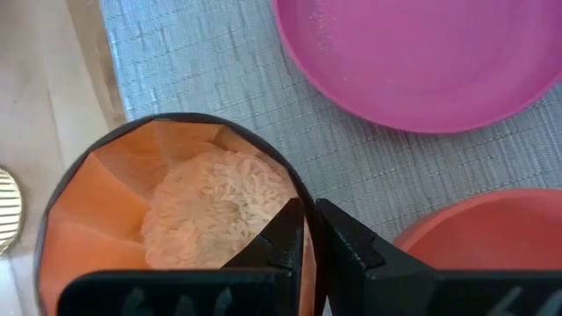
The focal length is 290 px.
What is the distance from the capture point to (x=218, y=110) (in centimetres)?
19.9

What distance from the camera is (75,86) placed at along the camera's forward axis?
0.687 ft

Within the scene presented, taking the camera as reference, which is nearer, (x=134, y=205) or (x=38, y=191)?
(x=134, y=205)

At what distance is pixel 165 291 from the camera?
0.115ft

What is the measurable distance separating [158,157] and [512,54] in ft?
0.73

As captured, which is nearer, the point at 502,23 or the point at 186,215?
the point at 186,215

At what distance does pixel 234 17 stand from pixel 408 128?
0.14 metres

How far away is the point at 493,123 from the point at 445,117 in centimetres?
3.8

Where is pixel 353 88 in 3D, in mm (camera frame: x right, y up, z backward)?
(47, 48, -189)

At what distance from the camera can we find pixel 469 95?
7.19 inches

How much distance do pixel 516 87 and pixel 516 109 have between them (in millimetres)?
21

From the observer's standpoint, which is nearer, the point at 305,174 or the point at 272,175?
the point at 272,175

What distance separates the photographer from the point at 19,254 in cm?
20.0

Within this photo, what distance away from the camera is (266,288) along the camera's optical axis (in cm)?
3.5

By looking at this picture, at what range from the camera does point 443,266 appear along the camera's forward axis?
0.17 m

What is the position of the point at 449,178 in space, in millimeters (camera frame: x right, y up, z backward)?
(108, -12, -184)

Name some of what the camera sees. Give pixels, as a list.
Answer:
- orange faceted glass (115, 202)

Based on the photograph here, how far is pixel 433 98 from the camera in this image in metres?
0.19
